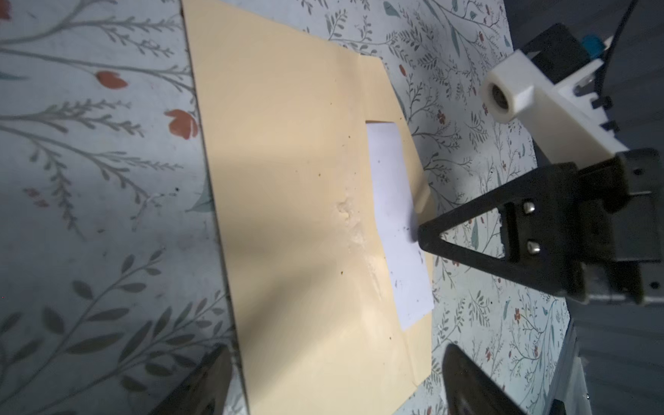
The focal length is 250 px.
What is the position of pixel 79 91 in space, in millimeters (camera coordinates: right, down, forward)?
(-85, -36, 88)

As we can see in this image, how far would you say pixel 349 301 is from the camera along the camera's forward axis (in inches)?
5.81

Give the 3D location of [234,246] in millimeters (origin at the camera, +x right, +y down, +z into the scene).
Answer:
(-42, 16, 112)

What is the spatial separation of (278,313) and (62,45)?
12.0 centimetres

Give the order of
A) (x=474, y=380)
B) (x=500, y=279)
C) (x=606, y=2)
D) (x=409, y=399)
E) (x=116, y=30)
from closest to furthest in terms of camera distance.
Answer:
(x=474, y=380), (x=116, y=30), (x=409, y=399), (x=500, y=279), (x=606, y=2)

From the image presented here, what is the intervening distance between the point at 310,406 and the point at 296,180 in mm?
106

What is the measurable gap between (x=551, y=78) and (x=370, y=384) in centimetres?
20.0

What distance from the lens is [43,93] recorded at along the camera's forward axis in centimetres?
8.2

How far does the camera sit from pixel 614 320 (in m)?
0.456

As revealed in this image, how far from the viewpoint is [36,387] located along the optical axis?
7.3 centimetres

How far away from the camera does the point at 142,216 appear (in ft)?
0.306

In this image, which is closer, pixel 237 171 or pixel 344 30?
pixel 237 171

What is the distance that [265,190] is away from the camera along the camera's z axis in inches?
4.90

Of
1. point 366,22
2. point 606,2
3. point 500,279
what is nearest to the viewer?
point 366,22

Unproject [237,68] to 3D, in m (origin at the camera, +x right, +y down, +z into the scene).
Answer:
(-0.045, -0.062, 0.124)

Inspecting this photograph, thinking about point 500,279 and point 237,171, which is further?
point 500,279

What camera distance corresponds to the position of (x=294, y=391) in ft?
0.392

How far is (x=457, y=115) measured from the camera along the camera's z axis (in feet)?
0.904

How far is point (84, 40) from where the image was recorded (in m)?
0.090

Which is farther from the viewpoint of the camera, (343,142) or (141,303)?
(343,142)

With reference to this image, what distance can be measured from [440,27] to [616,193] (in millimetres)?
236

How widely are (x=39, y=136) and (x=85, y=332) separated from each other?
0.192ft
